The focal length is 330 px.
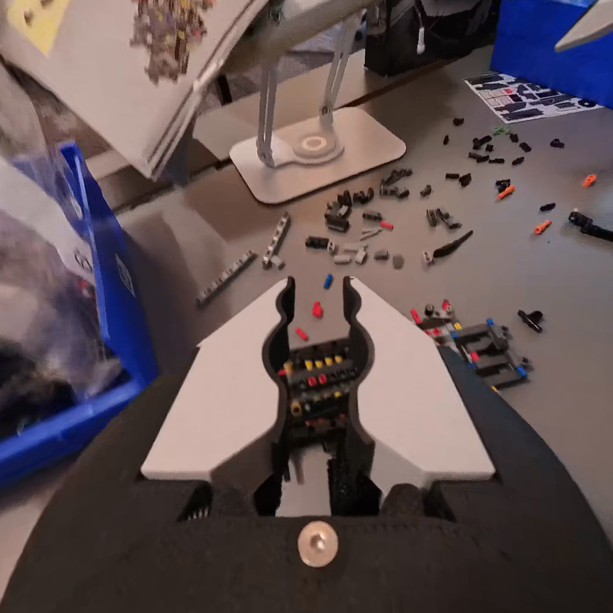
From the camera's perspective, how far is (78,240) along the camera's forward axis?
0.875 feet

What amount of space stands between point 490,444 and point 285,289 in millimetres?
81

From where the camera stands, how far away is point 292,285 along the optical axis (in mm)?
143

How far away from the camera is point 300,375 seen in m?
0.256

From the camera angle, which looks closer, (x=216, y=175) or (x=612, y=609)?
(x=612, y=609)

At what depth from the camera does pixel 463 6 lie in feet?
1.856

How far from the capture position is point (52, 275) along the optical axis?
23.1 centimetres

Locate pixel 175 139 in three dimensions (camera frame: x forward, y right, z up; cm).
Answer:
(30.4, -11.6, 14.8)

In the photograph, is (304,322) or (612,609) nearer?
(612,609)

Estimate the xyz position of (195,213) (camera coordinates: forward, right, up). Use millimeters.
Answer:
(439, -142, 119)

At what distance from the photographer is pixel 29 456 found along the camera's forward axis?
0.772 ft

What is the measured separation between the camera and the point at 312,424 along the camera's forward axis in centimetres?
23.6

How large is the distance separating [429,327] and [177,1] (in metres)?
0.316

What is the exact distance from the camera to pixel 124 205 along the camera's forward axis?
471mm

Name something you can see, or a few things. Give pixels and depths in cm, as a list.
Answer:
- white stand [318,151]: 46.7 cm
- sticker sheet [523,96]: 51.1 cm

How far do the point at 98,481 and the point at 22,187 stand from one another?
23.6 cm

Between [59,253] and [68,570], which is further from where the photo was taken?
[59,253]

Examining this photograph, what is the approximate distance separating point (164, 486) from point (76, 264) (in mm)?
250
